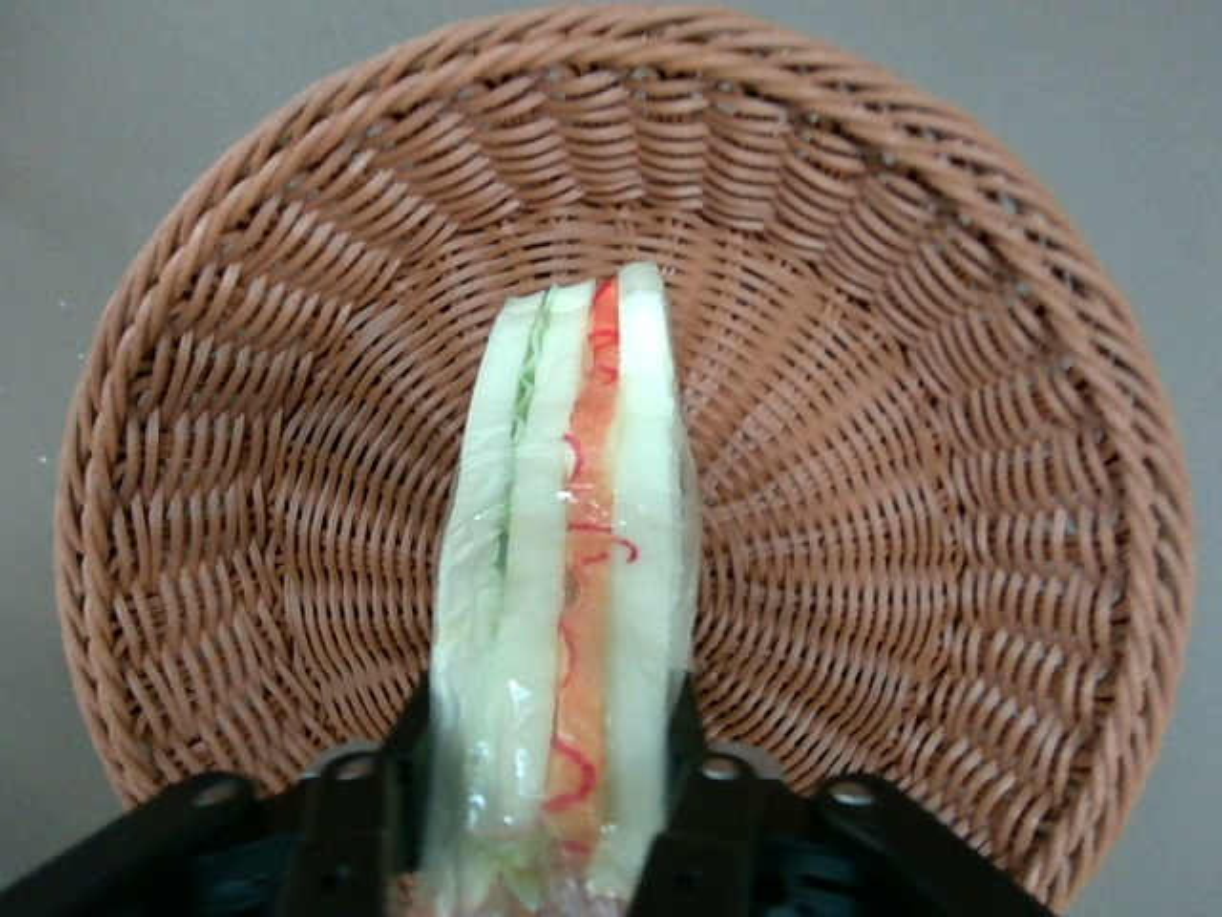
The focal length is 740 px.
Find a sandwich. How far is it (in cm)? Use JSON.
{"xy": [564, 575], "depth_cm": 14.3}
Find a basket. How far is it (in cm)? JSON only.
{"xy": [917, 383], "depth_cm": 21.6}
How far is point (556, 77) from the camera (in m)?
0.174
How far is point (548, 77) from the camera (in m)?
0.175
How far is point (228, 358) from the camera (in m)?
0.205
